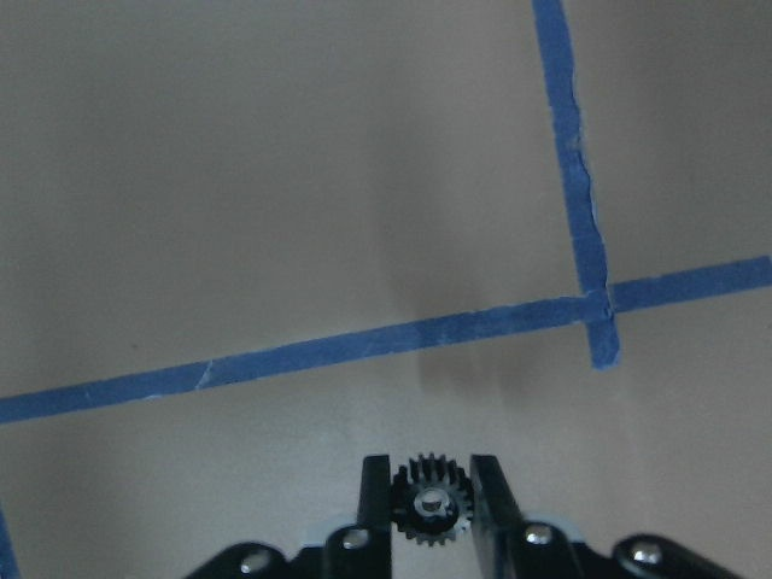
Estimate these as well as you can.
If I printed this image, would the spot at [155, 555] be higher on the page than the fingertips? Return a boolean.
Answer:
False.
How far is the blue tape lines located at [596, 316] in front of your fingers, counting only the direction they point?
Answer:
32 millimeters forward.
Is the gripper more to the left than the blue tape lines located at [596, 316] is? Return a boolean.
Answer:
true
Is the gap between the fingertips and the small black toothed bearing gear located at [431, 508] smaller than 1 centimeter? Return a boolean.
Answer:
false
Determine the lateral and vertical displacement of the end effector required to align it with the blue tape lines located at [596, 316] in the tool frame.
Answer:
57 millimeters right / 45 millimeters up.
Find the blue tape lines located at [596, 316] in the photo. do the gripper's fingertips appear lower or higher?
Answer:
Lower.
